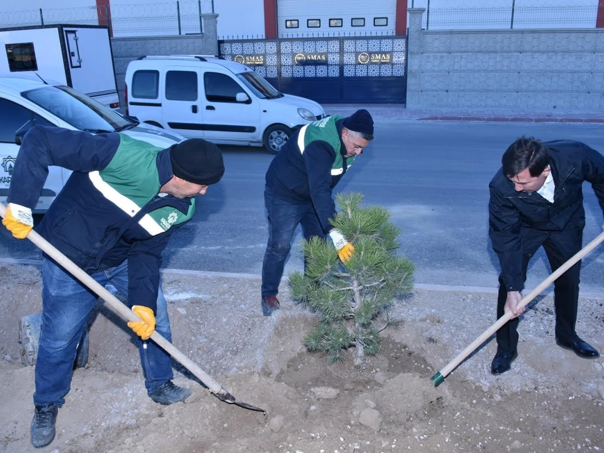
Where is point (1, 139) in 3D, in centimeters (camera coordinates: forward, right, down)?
(662, -335, -97)

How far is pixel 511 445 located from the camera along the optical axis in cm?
316

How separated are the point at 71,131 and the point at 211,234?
12.5 ft

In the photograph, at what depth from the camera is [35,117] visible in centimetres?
667

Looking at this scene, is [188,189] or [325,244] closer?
[188,189]

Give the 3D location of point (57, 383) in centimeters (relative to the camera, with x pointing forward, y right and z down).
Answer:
(329, -136, 87)

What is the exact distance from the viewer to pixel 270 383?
3578 mm

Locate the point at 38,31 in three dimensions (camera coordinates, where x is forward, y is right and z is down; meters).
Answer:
(13.27, -5.91, -4.38)

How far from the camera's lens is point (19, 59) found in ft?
46.0

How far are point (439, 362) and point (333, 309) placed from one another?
955 millimetres

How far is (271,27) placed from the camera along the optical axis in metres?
21.3

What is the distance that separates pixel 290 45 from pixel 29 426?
54.5 feet

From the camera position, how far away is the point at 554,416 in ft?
11.1

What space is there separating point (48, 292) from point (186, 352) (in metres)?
1.31

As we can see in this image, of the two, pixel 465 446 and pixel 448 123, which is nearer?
pixel 465 446

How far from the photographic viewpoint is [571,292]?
3788 millimetres

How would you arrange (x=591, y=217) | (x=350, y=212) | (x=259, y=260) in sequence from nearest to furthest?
(x=350, y=212), (x=259, y=260), (x=591, y=217)

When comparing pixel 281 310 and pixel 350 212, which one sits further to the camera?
pixel 281 310

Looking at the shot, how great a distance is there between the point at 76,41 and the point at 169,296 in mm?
10483

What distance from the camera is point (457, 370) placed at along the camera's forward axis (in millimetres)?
3808

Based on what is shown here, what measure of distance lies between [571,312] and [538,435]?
0.98 metres

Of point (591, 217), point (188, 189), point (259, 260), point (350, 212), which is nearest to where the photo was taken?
point (188, 189)

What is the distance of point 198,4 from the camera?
2153cm
